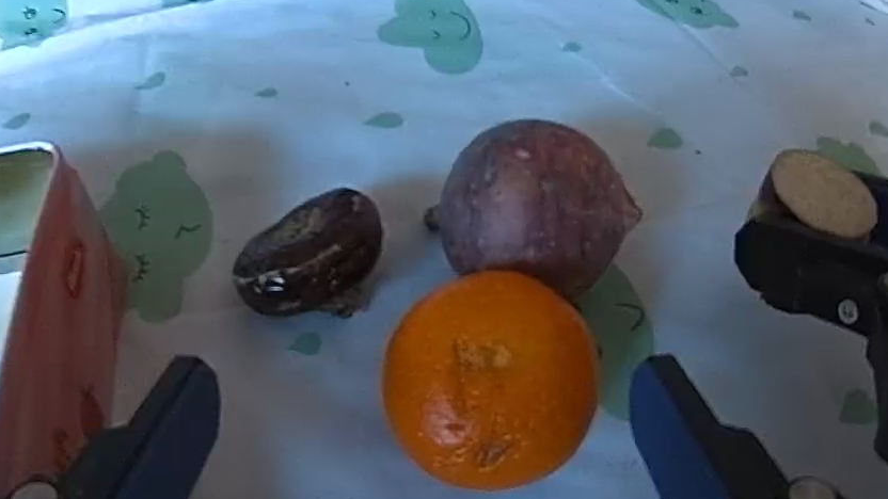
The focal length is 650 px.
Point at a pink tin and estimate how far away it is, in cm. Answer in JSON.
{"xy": [48, 298], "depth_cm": 12.9}
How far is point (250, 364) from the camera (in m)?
0.16
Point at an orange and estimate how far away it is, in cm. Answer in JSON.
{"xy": [489, 380], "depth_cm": 11.1}
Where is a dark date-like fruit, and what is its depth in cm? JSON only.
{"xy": [307, 250], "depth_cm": 15.6}
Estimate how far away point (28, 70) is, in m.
0.27
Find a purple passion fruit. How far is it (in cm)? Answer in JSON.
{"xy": [534, 206], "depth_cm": 14.7}
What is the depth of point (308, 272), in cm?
15.4
